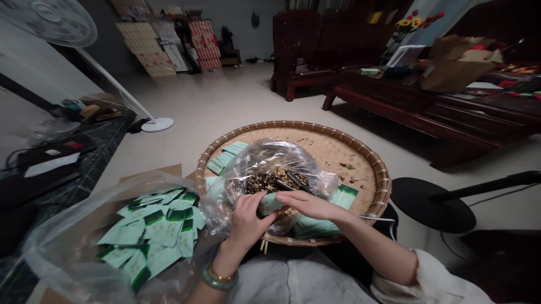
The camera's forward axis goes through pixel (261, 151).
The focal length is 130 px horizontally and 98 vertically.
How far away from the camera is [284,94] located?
1991mm

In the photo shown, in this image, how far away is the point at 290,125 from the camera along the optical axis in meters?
0.73

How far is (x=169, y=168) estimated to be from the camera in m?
0.68

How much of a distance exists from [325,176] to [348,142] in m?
0.35

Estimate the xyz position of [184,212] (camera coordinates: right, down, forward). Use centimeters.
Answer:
(-25.7, 26.9, 43.9)

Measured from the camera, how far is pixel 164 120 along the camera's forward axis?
157.1 cm

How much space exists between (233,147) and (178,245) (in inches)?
19.21

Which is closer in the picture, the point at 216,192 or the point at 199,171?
the point at 216,192

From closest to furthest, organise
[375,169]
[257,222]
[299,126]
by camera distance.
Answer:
1. [257,222]
2. [375,169]
3. [299,126]

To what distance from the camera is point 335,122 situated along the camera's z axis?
4.803 ft

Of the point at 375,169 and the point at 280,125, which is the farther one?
the point at 280,125

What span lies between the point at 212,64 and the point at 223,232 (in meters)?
5.37

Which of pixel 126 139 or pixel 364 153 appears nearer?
pixel 364 153

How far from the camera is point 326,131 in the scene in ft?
2.17

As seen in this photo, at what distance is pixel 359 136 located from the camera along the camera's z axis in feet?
4.32

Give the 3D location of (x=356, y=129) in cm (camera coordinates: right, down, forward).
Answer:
(99.1, -30.4, 137.4)

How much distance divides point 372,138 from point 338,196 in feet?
4.11

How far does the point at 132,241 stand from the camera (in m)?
0.39

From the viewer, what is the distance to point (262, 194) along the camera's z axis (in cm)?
30.6

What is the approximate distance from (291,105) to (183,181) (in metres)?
1.85

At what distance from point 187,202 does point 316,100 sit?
2.14m

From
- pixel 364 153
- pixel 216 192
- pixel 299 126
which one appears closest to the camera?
pixel 216 192

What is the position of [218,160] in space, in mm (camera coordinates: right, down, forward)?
(-178, 51, 558)
